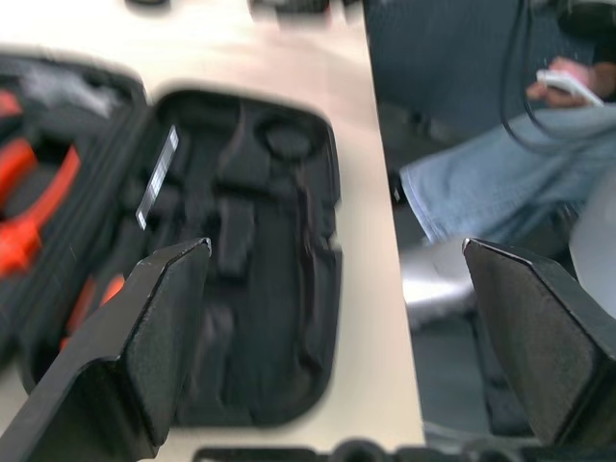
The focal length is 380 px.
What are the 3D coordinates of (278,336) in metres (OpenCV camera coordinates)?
(-0.016, 0.057, 0.207)

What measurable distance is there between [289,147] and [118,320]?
240 millimetres

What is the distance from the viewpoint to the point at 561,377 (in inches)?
2.60

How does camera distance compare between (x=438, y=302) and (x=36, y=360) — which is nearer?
(x=36, y=360)

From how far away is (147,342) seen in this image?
65 mm

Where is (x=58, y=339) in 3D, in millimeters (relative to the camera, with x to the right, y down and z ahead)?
(-114, 49, 173)

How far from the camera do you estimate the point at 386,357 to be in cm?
22.3

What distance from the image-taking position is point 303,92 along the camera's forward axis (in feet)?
1.186

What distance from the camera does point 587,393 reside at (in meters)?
0.061

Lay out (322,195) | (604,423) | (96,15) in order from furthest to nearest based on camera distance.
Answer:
(96,15) > (322,195) > (604,423)

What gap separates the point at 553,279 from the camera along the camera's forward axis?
7.3cm

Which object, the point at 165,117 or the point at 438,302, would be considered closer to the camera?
the point at 165,117

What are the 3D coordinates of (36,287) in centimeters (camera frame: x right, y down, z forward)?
(-12.9, 2.6, 17.9)

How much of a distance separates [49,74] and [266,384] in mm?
266

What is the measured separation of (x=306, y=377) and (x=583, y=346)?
0.475 ft

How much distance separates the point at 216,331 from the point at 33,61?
0.248 meters

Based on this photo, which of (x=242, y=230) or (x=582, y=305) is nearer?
(x=582, y=305)

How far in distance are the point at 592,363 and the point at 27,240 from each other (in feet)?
0.755

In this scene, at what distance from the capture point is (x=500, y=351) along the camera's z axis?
0.275ft

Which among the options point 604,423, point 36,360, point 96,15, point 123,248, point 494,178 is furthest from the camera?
point 494,178

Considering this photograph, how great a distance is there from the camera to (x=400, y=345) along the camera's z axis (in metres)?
0.230

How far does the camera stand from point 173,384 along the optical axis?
0.074 meters

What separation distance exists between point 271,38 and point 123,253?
304 mm
